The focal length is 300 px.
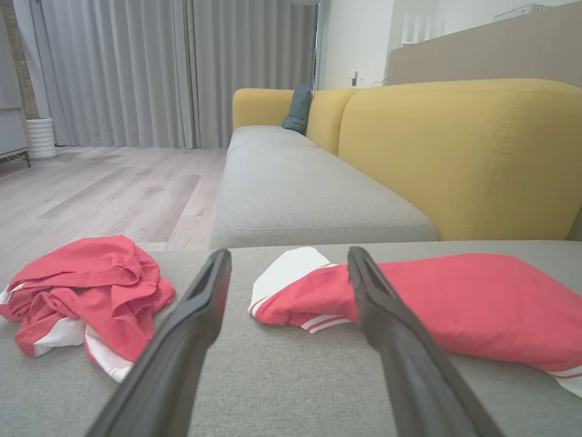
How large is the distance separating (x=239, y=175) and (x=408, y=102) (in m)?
0.622

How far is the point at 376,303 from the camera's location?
0.075 metres

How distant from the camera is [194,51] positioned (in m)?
3.332

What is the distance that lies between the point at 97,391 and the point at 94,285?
0.111 m

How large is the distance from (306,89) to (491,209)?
197.5cm

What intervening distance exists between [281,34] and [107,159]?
2325mm

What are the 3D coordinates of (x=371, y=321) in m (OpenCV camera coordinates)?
(0.021, 0.027, 0.077)

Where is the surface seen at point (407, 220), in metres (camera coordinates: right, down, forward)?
(0.292, 0.006, 0.745)

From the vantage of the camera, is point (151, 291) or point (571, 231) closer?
point (151, 291)

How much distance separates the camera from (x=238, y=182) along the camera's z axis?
3.082 feet

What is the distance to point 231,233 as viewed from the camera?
67.1 centimetres

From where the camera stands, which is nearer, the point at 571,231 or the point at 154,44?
the point at 571,231

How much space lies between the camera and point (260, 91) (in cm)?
278.4

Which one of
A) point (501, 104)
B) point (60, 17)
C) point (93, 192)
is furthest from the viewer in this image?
point (60, 17)

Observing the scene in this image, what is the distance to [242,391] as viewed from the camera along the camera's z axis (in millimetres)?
241

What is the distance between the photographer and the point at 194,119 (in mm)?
3561

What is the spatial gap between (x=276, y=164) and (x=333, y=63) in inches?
86.62

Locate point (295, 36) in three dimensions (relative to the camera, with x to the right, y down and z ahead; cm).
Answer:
(5.1, -207.0, 342.9)

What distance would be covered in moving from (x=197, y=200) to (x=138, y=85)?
234.7 centimetres

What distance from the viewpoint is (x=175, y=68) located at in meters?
3.342

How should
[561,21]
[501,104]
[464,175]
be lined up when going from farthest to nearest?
1. [561,21]
2. [464,175]
3. [501,104]

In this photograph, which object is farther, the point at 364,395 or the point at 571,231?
the point at 571,231

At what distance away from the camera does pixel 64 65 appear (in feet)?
10.412
